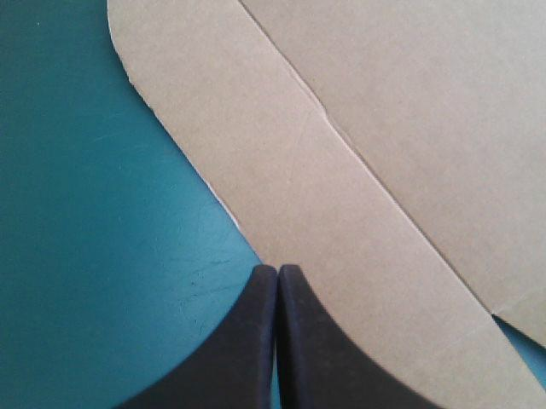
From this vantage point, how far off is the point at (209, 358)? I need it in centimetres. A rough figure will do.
Roughly 7 centimetres from the viewpoint.

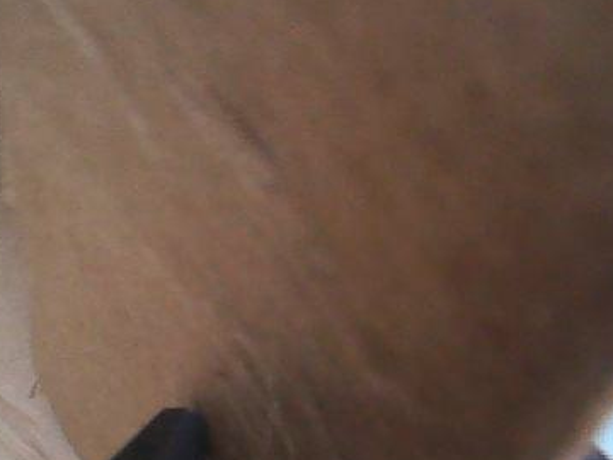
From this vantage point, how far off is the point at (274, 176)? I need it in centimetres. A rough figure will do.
Roughly 9 centimetres from the viewpoint.

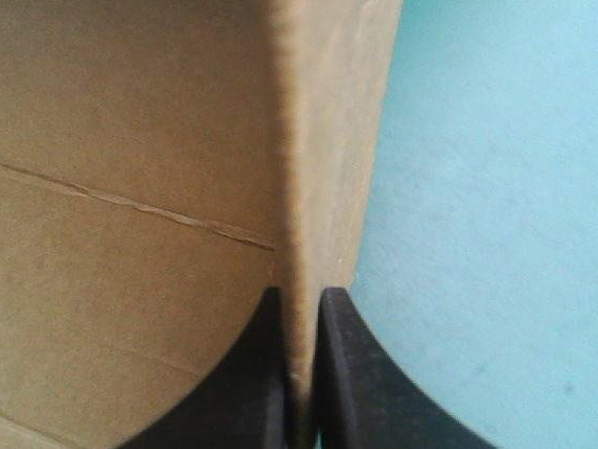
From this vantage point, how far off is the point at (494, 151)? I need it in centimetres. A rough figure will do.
Roughly 26 centimetres from the viewpoint.

